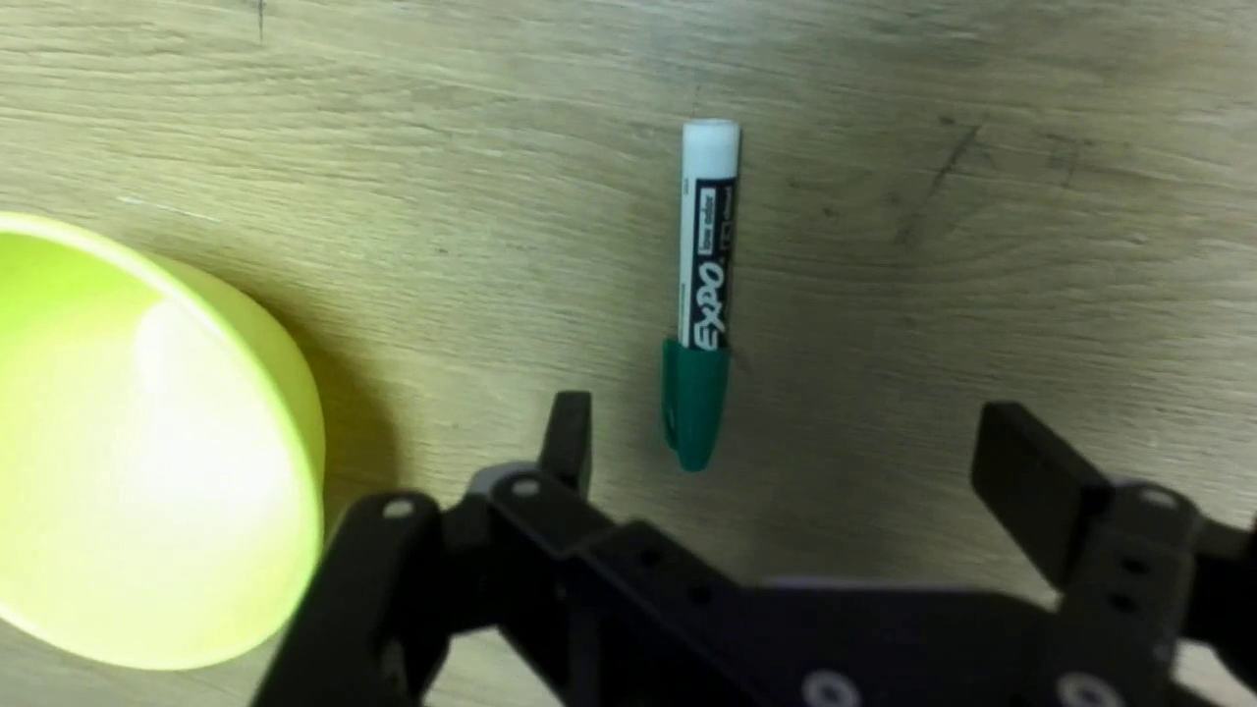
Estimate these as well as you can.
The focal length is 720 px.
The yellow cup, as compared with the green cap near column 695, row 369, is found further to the left in the image.
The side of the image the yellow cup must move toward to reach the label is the right.
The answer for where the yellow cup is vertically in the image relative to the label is down.
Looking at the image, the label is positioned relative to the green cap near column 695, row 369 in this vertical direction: up.
